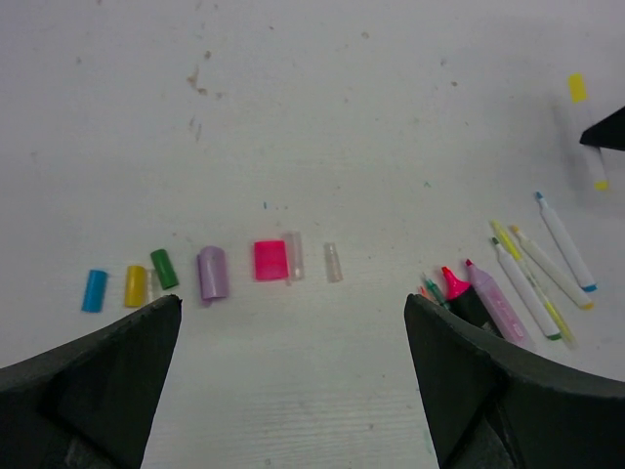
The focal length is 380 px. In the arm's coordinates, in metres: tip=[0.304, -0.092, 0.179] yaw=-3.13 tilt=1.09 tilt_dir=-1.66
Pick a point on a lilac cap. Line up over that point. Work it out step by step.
Lilac cap: pixel (211, 258)
Going straight down, the gripper lands at: (265, 316)
Error right in the picture ≈ -0.043 m
Error up in the picture ≈ 0.042 m
Picture right, in the arm's axes = (cos(yaw), sin(yaw)) = (cos(-3.13), sin(-3.13)) = (-1.000, -0.012)
Picture up, in the arm's axes = (-sin(yaw), cos(yaw)) = (0.012, -1.000)
Move = error right * picture right + error up * picture up = -0.043 * (-1.000, -0.012) + 0.042 * (0.012, -1.000) = (0.044, -0.041) m
Goal = tip + move = (0.304, -0.092) + (0.044, -0.041) = (0.348, -0.133) m
Distance to move = sqrt(0.044^2 + (-0.041)^2) = 0.060 m
Already lined up (within 0.02 m)? 0.060 >= 0.02, so no
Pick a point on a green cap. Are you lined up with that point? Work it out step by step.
Green cap: pixel (163, 268)
Going straight down, the gripper lands at: (265, 316)
Error right in the picture ≈ -0.079 m
Error up in the picture ≈ 0.036 m
Picture right, in the arm's axes = (cos(yaw), sin(yaw)) = (cos(-3.13), sin(-3.13)) = (-1.000, -0.012)
Picture up, in the arm's axes = (-sin(yaw), cos(yaw)) = (0.012, -1.000)
Move = error right * picture right + error up * picture up = -0.079 * (-1.000, -0.012) + 0.036 * (0.012, -1.000) = (0.079, -0.035) m
Goal = tip + move = (0.304, -0.092) + (0.079, -0.035) = (0.383, -0.127) m
Distance to move = sqrt(0.079^2 + (-0.035)^2) = 0.086 m
Lined up (within 0.02 m)? 0.086 >= 0.02, so no
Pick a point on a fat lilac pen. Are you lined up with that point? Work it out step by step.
Fat lilac pen: pixel (489, 292)
Going straight down, the gripper lands at: (265, 316)
Error right in the picture ≈ 0.201 m
Error up in the picture ≈ 0.023 m
Picture right, in the arm's axes = (cos(yaw), sin(yaw)) = (cos(-3.13), sin(-3.13)) = (-1.000, -0.012)
Picture up, in the arm's axes = (-sin(yaw), cos(yaw)) = (0.012, -1.000)
Move = error right * picture right + error up * picture up = 0.201 * (-1.000, -0.012) + 0.023 * (0.012, -1.000) = (-0.201, -0.025) m
Goal = tip + move = (0.304, -0.092) + (-0.201, -0.025) = (0.103, -0.117) m
Distance to move = sqrt((-0.201)^2 + (-0.025)^2) = 0.203 m
Lined up (within 0.02 m)? 0.203 >= 0.02, so no
